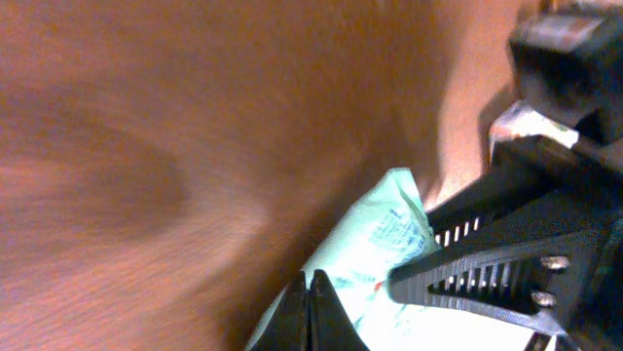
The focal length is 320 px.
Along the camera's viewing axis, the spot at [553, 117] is 14.1 centimetres out.
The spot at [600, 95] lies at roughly 11.1 centimetres from the camera.
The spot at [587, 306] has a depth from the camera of 13.0 centimetres.
